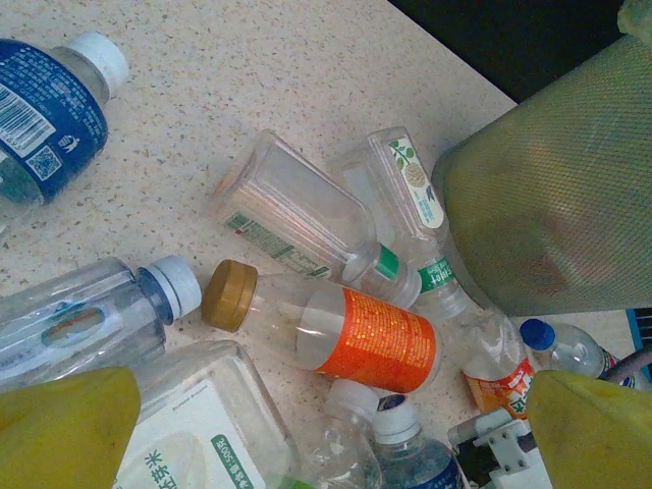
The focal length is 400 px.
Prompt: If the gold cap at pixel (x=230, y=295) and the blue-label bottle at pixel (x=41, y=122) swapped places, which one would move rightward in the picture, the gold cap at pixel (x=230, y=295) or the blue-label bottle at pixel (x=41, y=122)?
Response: The blue-label bottle.

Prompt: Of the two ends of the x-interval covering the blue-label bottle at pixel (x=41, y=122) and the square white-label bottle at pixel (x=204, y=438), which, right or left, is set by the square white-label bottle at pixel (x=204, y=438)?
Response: Right.

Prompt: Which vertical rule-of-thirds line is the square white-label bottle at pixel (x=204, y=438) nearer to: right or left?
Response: Left.

